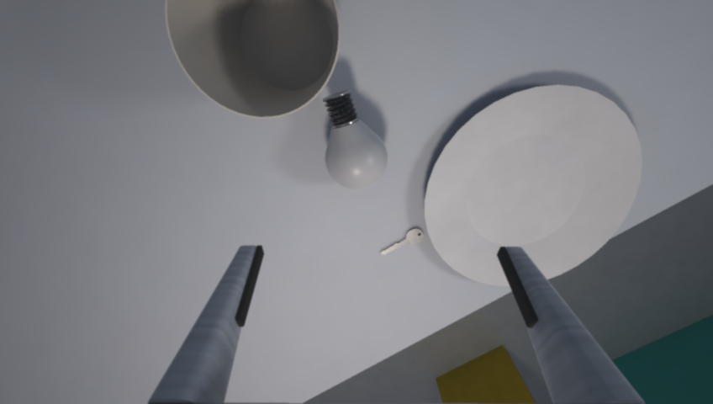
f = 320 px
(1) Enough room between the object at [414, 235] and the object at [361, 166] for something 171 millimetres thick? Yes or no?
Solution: No
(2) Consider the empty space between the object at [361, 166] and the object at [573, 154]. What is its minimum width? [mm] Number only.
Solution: 50
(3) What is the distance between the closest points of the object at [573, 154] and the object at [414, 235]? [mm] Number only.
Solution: 14
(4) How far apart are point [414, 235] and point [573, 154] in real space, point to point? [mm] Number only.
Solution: 183
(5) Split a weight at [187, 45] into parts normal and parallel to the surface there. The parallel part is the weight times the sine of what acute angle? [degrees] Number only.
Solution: 88
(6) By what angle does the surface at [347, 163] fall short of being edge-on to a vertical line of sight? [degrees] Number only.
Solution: 72
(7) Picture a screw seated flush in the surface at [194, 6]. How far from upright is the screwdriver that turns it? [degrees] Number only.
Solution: 87
